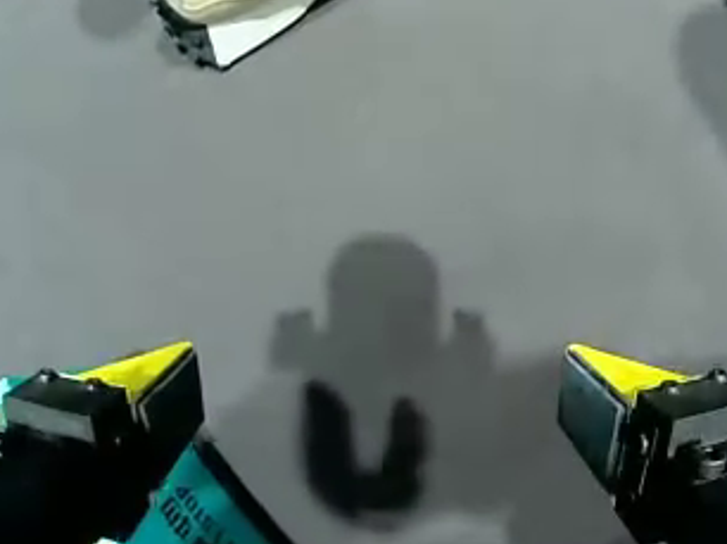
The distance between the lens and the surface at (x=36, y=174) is 312 millimetres.
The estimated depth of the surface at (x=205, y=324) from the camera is 310 millimetres.
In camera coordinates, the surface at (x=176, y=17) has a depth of 280 millimetres.
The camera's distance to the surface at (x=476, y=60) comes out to 332 millimetres.
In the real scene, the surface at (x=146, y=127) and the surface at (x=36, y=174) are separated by 97 millimetres, point to point.
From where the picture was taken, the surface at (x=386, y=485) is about 305 millimetres away.
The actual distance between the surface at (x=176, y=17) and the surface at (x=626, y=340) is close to 375 millimetres.
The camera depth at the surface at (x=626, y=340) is 318 millimetres.
